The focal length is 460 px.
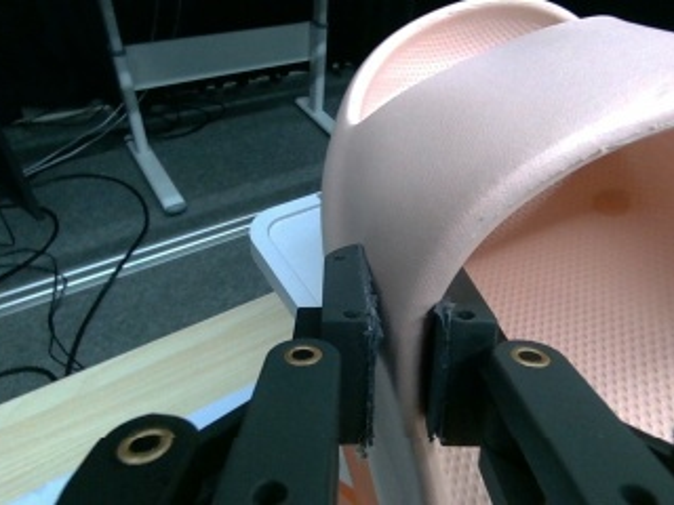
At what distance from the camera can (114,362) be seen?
0.40 metres

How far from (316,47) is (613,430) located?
6.215 ft

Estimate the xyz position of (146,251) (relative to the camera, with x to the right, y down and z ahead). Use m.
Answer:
(-0.570, -0.003, 1.380)

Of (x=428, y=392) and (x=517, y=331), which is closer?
(x=428, y=392)

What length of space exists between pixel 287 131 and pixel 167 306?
0.96 metres

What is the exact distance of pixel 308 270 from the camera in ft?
0.74

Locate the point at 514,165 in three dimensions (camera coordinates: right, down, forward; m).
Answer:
(0.029, -0.014, 0.074)

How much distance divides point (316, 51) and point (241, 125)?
430 millimetres

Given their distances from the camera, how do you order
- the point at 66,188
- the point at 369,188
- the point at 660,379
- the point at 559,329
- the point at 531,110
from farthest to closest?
the point at 66,188 → the point at 559,329 → the point at 660,379 → the point at 369,188 → the point at 531,110

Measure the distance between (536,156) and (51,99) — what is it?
2.20 meters

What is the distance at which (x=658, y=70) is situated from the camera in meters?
0.07

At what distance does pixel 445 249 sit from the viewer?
7.9 centimetres

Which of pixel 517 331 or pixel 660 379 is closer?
pixel 660 379

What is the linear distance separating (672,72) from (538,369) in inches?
2.13

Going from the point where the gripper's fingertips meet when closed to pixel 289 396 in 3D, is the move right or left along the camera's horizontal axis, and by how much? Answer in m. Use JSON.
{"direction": "left", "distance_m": 0.019}

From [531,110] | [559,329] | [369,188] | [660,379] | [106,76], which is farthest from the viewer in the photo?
[106,76]

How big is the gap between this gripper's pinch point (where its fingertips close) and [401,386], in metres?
0.03

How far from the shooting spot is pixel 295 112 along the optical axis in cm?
202.1

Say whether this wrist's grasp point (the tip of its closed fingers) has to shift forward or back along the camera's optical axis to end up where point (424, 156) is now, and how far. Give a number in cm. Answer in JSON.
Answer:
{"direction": "back", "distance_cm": 2.1}

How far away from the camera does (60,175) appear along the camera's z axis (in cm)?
159.4

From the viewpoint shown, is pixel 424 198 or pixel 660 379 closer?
pixel 424 198

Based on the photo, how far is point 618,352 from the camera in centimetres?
16.6

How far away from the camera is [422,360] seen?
8.4 centimetres

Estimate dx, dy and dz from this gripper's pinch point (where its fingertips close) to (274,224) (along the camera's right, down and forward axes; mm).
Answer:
(-46, -23, 136)

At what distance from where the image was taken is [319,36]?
1.73 meters

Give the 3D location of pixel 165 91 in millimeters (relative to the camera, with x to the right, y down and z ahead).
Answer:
(-728, -685, 1953)
